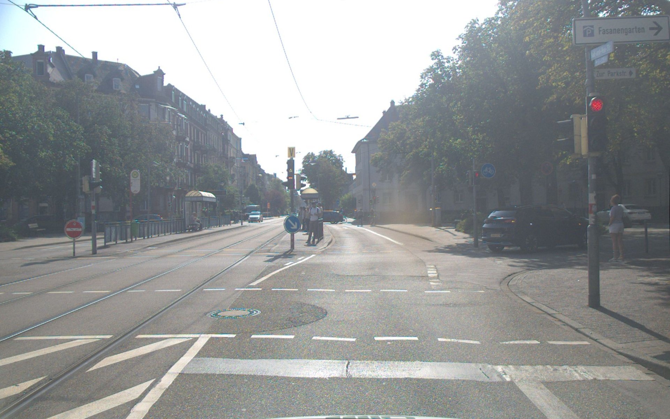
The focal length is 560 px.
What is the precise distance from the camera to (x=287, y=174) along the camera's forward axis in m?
21.1

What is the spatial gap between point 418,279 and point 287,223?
29.3 ft

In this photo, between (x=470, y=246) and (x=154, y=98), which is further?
(x=154, y=98)

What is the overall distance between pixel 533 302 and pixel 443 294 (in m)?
1.59

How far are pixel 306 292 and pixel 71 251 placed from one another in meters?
18.0

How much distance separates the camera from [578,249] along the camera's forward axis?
755 inches

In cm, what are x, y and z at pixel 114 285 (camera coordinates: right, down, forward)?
(-478, 159, 1191)

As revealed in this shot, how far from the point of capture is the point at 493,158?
2898 centimetres

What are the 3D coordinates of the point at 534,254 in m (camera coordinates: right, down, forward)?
(6.11, 1.46, 17.76)

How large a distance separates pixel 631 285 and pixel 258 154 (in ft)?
46.4

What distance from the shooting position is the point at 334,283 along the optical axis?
11639 mm

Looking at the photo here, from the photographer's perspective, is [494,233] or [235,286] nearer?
[235,286]

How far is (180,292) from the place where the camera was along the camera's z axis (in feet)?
34.8

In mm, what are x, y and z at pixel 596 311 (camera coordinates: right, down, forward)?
(3718, 1463, 8180)

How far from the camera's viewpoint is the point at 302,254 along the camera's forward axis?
1973 centimetres

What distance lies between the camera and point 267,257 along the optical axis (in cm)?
1828

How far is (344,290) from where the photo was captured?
10603 millimetres

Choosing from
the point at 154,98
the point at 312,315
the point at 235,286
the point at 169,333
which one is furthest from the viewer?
the point at 154,98

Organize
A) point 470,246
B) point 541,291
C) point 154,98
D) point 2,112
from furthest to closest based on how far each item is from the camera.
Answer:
1. point 154,98
2. point 2,112
3. point 470,246
4. point 541,291

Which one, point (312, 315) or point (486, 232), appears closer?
point (312, 315)

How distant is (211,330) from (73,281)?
7359mm

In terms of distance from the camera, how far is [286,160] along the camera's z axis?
21.4 metres

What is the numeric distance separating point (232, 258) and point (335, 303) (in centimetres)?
986
